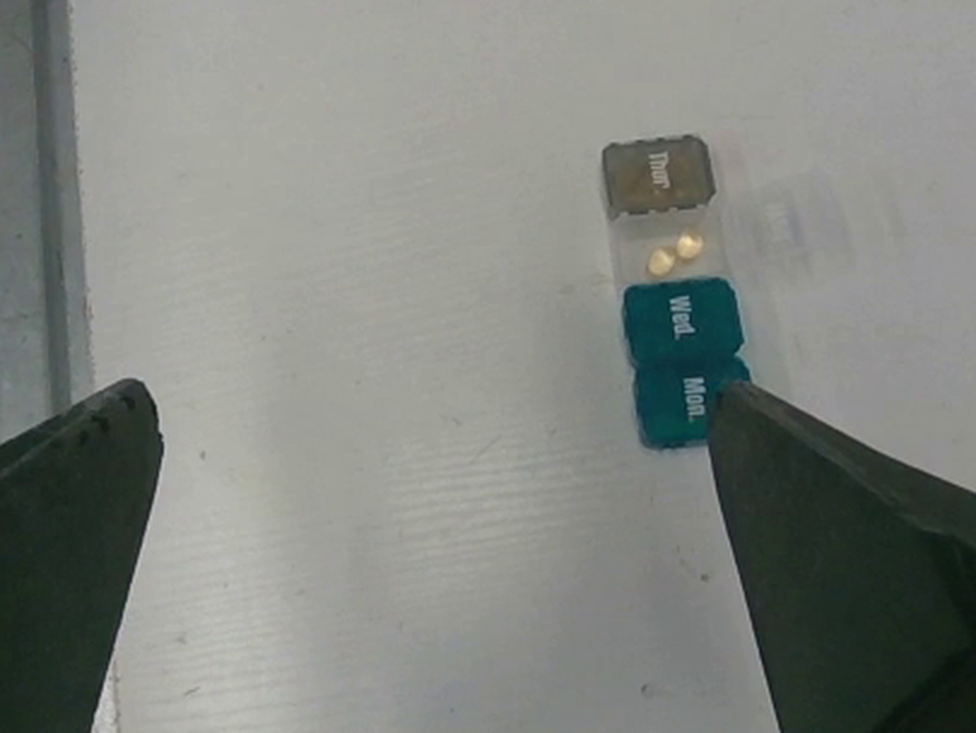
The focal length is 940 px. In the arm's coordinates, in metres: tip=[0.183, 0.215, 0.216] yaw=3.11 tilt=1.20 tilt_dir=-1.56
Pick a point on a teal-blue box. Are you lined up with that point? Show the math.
Teal-blue box: at (685, 319)
Spot straight below the gripper: (488, 510)
Offset right in the picture ≈ 0.071 m
Offset up in the picture ≈ 0.063 m
Picture right, in the arm's axes = (cos(yaw), sin(yaw)) = (cos(3.11), sin(3.11)) = (-1.000, 0.032)
Picture up, in the arm's axes = (-sin(yaw), cos(yaw)) = (-0.032, -1.000)
Move = offset right * picture right + offset up * picture up = 0.071 * (-1.000, 0.032) + 0.063 * (-0.032, -1.000) = (-0.073, -0.061) m
New position = tip + move = (0.183, 0.215) + (-0.073, -0.061) = (0.110, 0.154) m
Distance to move = sqrt((-0.073)^2 + (-0.061)^2) = 0.095 m
Lined up (within 0.02 m)? 0.095 >= 0.02, so no
